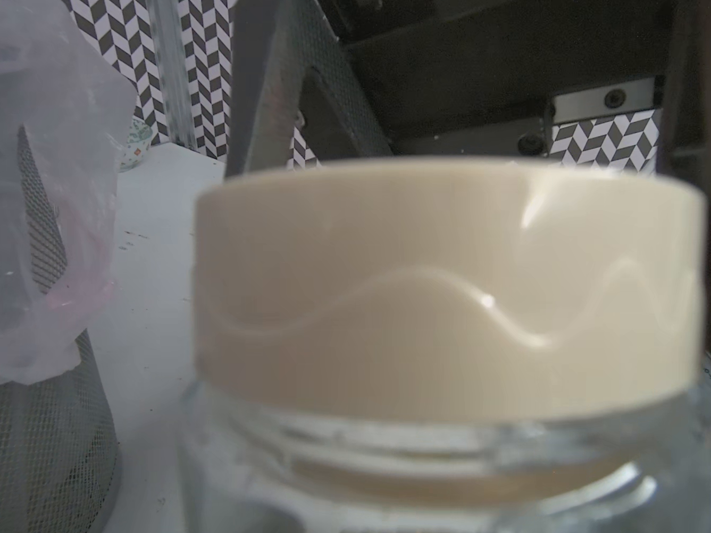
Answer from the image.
The real-world distance between the spot at (149, 5) and the spot at (47, 475) is approximately 27.9 inches.
The vector from the spot at (55, 443) to the spot at (139, 144) has a length of 20.8 inches.
The spot at (86, 81) lies at a distance from the spot at (105, 263) of about 3.3 inches.
Seen from the camera, the spot at (83, 515) lies at a depth of 11.0 inches.
Of the spot at (105, 263) and the spot at (139, 144), the one sitting further away is the spot at (139, 144).
